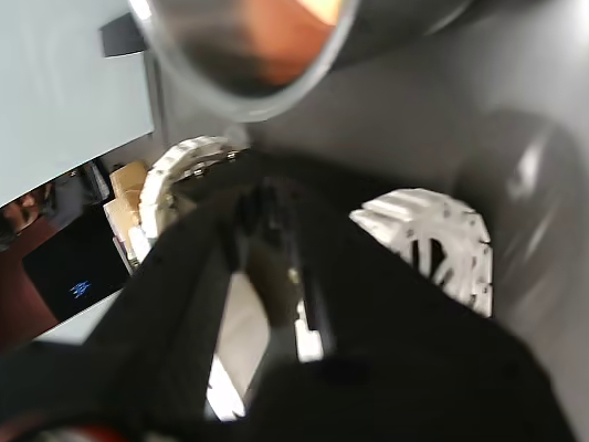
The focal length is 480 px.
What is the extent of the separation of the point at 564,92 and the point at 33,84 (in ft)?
1.65

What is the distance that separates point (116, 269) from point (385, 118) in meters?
1.04

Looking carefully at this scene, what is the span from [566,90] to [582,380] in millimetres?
161

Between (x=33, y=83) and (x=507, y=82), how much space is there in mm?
474

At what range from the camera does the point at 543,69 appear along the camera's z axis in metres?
0.17

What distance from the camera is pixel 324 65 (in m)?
0.13

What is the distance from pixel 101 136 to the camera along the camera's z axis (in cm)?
55.2

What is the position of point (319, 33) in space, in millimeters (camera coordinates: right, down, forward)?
(14, -102, 243)

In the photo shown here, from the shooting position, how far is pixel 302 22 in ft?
0.82

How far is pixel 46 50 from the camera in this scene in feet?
1.43

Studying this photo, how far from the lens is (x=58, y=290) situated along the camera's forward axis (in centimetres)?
109.1

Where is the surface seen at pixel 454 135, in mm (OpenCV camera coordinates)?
(83, -45, 233)

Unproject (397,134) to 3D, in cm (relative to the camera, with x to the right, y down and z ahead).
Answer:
(5.9, -5.0, 26.7)

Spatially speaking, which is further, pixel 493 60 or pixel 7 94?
pixel 7 94

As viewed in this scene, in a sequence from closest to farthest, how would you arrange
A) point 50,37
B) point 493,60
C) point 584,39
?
point 584,39 < point 493,60 < point 50,37

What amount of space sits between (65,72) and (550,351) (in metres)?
0.53

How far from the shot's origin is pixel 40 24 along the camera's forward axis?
16.19 inches

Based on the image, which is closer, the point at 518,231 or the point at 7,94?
the point at 518,231

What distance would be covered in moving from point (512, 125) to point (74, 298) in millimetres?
1175

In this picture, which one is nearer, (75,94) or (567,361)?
(567,361)

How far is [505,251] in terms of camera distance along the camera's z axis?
0.773 ft

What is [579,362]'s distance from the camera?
8.40 inches

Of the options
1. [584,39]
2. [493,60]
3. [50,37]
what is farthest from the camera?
[50,37]
